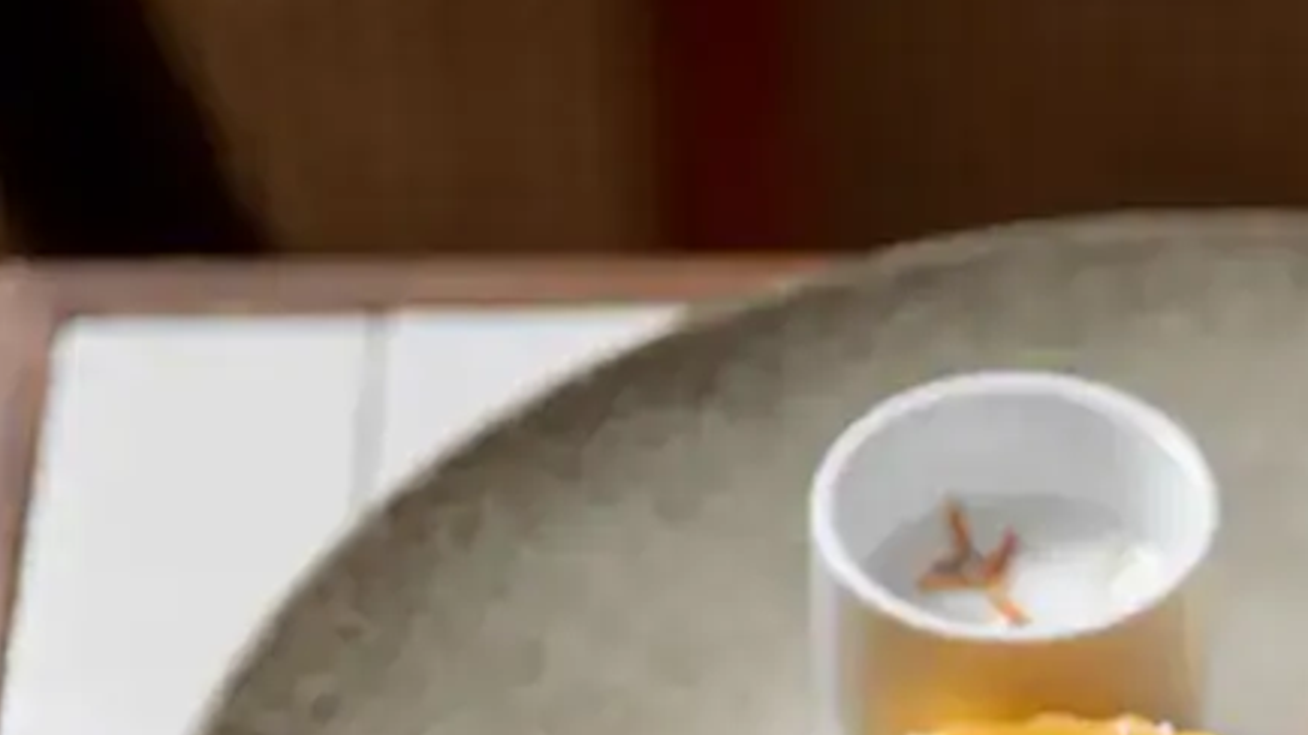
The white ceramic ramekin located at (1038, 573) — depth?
69.0 centimeters.
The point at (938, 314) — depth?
74.4 centimeters.
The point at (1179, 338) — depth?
74.6 centimeters.
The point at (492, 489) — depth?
71.5 centimeters.
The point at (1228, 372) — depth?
74.4 centimeters.
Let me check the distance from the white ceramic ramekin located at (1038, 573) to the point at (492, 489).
8.0 centimeters.
